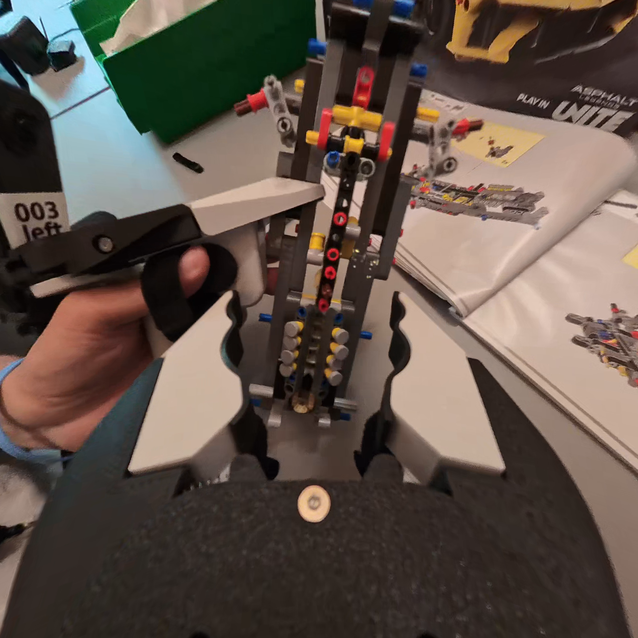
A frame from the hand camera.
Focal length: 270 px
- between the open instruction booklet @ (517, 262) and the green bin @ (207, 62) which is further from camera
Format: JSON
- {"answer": "green bin"}
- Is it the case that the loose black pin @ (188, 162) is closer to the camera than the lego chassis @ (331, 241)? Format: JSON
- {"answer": false}
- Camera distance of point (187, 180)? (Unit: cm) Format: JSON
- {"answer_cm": 34.8}
